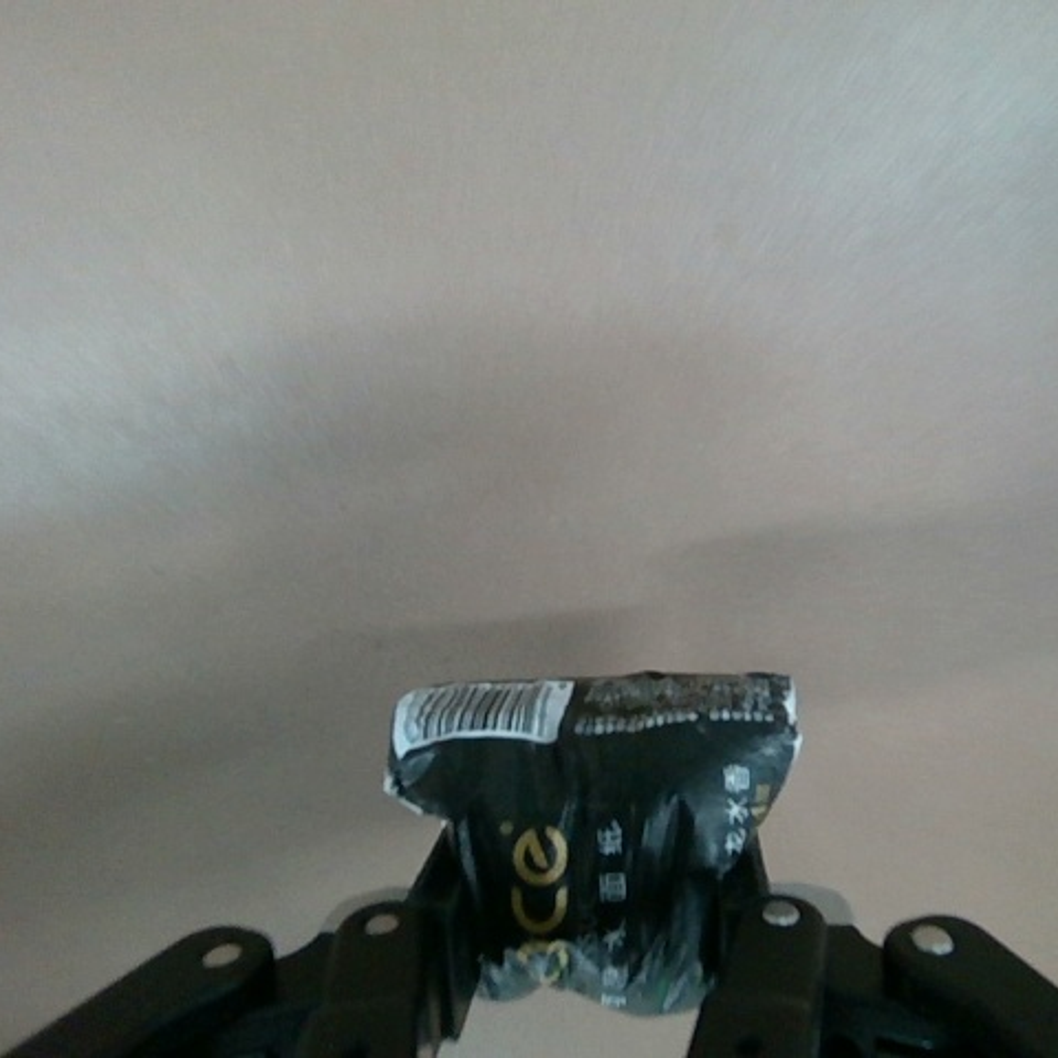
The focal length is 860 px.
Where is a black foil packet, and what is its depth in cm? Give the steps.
Position in the image: (600, 803)
Edges: (592, 679), (592, 997)
Size in the image = 997 - 679 = 318 px
Actual size ~ 4.7 cm
Distance = focal length * actual size / size in the image = 860 * 4.7 / 318 = 12.7 cm
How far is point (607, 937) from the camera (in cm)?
12.3
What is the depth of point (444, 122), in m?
0.192
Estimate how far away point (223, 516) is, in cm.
21.8
